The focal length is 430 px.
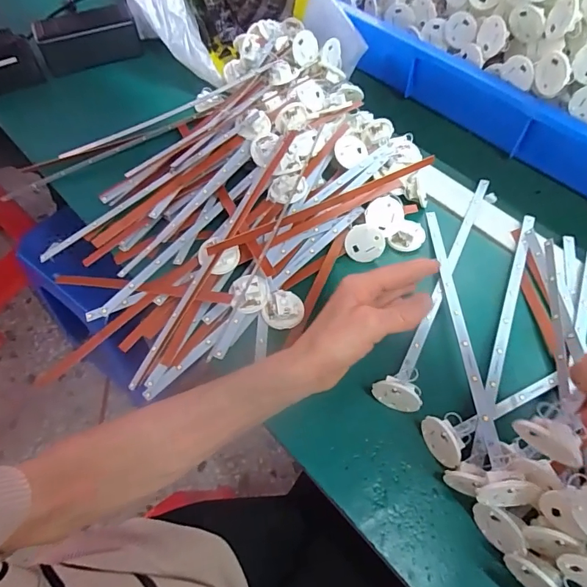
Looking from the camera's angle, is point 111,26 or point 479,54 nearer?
point 479,54

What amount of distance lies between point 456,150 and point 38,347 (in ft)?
3.937

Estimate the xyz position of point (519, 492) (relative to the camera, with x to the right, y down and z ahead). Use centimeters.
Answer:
(14.4, 12.7, 27.2)

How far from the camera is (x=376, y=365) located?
0.369 meters

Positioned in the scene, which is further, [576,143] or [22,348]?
[22,348]

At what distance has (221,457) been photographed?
1058mm

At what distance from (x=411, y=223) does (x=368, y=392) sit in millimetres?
182

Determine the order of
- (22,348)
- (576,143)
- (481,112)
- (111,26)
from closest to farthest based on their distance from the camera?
(576,143), (481,112), (111,26), (22,348)

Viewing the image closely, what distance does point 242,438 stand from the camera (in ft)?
3.464

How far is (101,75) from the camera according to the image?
60.7 cm

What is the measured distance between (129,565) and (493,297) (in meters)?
0.407

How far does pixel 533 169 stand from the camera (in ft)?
1.659

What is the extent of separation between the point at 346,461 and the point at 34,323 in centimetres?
123.0

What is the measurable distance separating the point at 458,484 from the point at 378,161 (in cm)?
32.6

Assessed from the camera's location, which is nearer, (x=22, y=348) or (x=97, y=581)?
(x=97, y=581)

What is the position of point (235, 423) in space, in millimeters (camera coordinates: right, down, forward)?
(-44, 98, 324)

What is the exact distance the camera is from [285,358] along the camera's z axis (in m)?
0.315

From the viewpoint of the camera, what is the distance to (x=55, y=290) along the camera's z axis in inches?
32.59

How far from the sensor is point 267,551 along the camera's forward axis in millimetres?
466

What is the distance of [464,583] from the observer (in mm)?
297

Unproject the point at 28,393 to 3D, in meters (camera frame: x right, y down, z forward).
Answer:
(-0.723, 0.274, 1.169)

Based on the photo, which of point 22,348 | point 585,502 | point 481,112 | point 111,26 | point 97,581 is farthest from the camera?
point 22,348

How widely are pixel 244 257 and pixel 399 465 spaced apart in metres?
0.231
